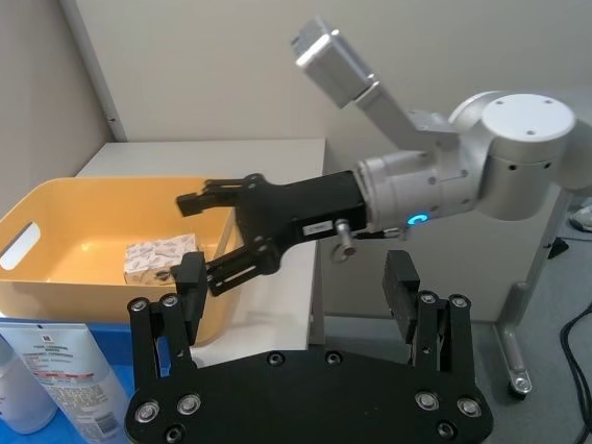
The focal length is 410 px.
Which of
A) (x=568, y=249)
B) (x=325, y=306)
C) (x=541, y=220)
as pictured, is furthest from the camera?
(x=568, y=249)

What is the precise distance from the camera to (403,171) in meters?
0.293

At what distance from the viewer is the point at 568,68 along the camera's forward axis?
709 mm

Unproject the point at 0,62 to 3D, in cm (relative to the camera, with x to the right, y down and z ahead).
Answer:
(-41.8, -22.6, 55.6)

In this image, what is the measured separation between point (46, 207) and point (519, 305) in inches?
43.24

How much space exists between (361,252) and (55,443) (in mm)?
767

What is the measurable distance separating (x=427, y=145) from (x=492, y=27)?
52.6 centimetres

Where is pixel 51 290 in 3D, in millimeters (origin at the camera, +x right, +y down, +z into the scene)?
(-239, 67, 389)

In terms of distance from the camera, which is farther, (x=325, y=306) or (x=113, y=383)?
(x=325, y=306)

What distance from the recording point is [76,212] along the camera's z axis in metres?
0.534

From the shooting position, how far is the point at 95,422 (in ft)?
1.063

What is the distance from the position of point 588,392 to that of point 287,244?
1.149 metres

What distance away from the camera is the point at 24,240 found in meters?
0.552

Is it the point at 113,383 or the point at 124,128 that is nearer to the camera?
the point at 113,383

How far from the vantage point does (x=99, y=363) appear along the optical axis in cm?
29.7

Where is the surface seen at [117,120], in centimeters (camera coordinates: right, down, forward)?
(-36.6, -20.8, 82.0)

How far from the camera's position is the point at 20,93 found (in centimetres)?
59.7

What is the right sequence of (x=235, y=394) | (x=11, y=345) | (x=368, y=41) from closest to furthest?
1. (x=235, y=394)
2. (x=11, y=345)
3. (x=368, y=41)

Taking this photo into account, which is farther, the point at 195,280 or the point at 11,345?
the point at 11,345

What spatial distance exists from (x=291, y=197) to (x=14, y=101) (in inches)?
20.68

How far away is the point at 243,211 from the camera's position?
309mm

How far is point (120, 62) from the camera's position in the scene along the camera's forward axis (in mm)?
737
